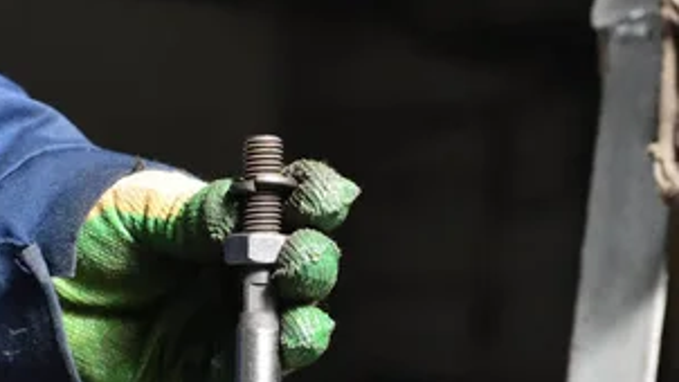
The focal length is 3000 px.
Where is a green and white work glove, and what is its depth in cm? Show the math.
Pixel: (189, 290)
Edge pixels: (70, 351), (358, 192)
Size in pixels = sqrt((358 - 70)**2 + (351 - 192)**2) = 329 px
Real size ~ 11.6 cm
Distance from the camera = focal length * real size / size in pixels = 3000 * 11.6 / 329 = 105.8 cm
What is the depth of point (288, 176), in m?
0.944
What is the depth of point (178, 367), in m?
1.085
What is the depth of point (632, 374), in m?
1.227
